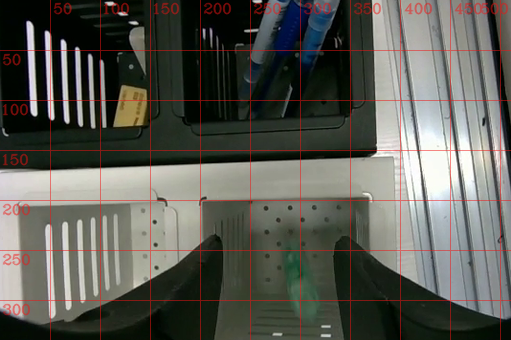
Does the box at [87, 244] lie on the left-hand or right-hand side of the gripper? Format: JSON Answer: {"answer": "left"}
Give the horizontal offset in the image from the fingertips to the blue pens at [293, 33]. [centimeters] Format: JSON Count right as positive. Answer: {"right_cm": 0.8}
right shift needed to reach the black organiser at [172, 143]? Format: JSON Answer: {"answer": false}
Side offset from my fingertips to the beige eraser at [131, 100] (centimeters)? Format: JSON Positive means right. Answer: {"right_cm": -10.6}
